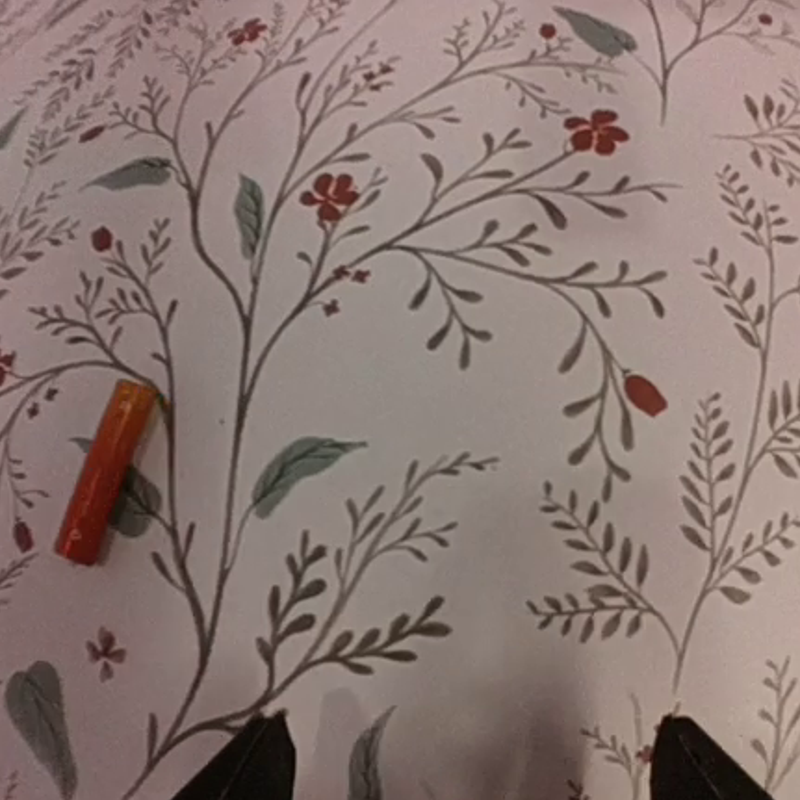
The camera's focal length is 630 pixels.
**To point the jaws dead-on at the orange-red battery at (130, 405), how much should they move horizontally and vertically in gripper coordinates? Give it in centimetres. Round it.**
7 cm to the left, then 4 cm up

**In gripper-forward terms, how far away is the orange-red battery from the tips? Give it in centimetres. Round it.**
Approximately 5 cm

